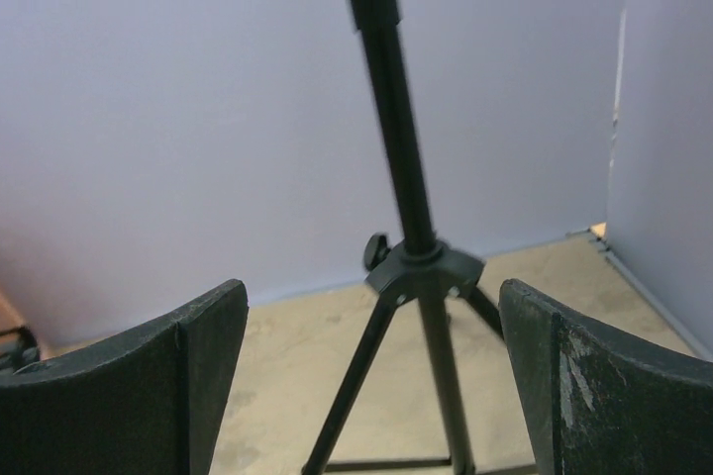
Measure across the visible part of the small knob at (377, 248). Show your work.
Physical size ≈ 2.2 cm
Edges: (364, 262), (387, 239)
Size in the image = sqrt((387 - 364)^2 + (262 - 239)^2) = 33 px
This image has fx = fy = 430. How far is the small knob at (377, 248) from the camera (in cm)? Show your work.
Distance from the camera = focal length * physical size / size in the image = 430 * 2.2 / 33 = 28.7 cm
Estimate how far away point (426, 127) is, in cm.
60.4
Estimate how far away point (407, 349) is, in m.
0.549
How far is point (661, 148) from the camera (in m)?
0.519
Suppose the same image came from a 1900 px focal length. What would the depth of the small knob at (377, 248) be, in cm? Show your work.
Distance from the camera = focal length * physical size / size in the image = 1900 * 2.2 / 33 = 126.7 cm
